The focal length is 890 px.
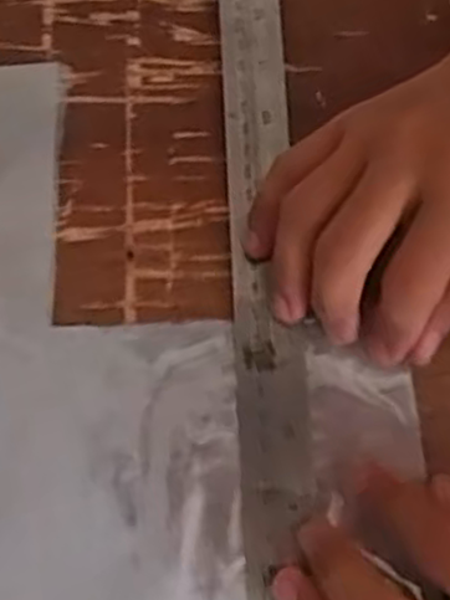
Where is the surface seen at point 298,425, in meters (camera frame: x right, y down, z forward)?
(0.027, 0.045, 0.342)

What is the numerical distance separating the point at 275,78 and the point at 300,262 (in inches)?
3.88

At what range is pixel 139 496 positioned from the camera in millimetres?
337

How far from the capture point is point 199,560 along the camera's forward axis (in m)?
0.33

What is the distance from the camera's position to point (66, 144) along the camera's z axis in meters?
0.37

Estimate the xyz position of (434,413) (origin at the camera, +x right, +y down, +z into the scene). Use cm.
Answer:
(7.8, 4.1, 34.8)

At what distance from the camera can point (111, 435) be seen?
34.1 cm

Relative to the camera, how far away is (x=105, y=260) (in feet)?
1.17

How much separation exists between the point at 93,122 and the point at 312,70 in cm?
10.1

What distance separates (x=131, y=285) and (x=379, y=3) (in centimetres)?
17.7

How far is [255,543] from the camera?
333mm

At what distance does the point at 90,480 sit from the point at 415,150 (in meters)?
0.17

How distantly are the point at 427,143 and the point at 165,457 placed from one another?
0.15 meters

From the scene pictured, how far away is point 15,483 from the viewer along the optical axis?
13.23 inches

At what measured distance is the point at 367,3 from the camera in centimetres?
40.0

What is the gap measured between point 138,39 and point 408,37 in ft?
0.40

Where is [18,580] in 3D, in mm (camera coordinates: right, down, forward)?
(-73, 98, 327)

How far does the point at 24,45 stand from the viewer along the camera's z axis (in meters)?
0.38
